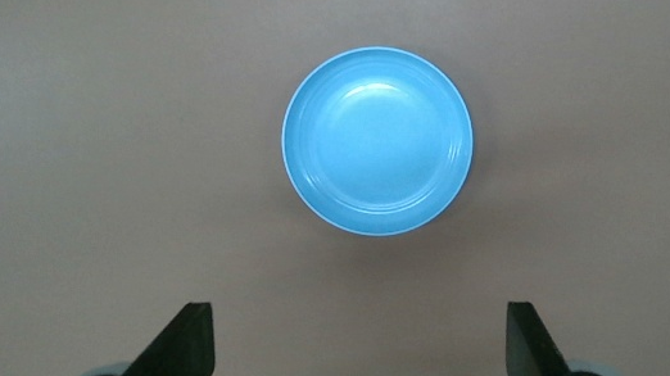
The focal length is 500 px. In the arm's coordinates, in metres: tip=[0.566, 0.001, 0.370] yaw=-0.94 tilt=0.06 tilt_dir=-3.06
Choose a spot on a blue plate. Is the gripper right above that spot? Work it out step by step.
Blue plate: pixel (376, 144)
Where the gripper would land: (394, 134)
Offset right in the image ~ -0.019 m
Offset up in the image ~ -0.009 m
Image right, in the arm's axes = (cos(yaw), sin(yaw)) = (cos(-0.94), sin(-0.94)) = (0.590, -0.808)
Image up, in the arm's axes = (-sin(yaw), cos(yaw)) = (0.808, 0.590)
Move = offset right * image right + offset up * image up = -0.019 * (0.590, -0.808) + (-0.009) * (0.808, 0.590) = (-0.018, 0.010) m
New position = tip + move = (0.566, 0.001) + (-0.018, 0.010) = (0.548, 0.011) m
Distance to move = sqrt((-0.018)**2 + 0.010**2) = 0.021 m
Lined up (within 0.02 m)? 0.021 >= 0.02, so no
